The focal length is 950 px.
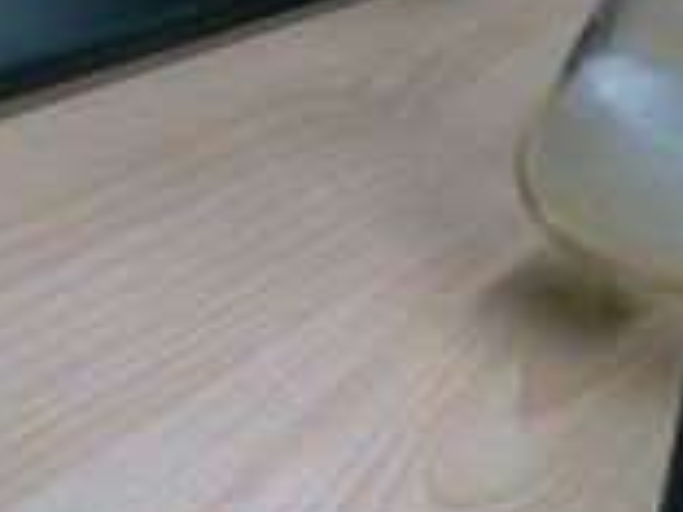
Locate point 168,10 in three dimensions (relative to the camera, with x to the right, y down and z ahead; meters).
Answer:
(-0.069, -0.096, 0.377)

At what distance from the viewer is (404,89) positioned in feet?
1.302

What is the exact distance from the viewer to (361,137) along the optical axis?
35.7 cm

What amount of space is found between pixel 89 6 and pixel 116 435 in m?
0.211

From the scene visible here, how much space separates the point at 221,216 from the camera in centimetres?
29.8

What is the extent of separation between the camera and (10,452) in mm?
199

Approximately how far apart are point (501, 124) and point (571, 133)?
0.132 m

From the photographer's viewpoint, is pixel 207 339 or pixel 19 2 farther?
pixel 19 2

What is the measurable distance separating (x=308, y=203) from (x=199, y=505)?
135 mm

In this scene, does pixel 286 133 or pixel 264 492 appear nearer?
pixel 264 492

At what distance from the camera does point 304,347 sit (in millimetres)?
257

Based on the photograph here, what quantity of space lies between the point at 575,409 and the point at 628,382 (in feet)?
0.076

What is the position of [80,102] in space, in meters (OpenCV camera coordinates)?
(-0.092, -0.055, 0.333)

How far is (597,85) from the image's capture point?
0.252m

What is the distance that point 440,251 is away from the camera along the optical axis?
0.311 m

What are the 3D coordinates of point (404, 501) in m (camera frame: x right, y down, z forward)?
(0.014, 0.056, 0.222)

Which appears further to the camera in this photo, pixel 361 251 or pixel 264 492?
pixel 361 251

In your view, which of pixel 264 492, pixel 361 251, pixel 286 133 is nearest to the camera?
pixel 264 492

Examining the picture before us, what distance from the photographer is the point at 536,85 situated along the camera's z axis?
0.425 meters

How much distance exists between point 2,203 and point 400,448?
0.449ft

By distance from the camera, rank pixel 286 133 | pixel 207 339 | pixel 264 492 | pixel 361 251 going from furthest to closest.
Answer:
pixel 286 133 → pixel 361 251 → pixel 207 339 → pixel 264 492

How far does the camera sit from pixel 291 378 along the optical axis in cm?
24.5

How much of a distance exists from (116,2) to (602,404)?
0.232 m
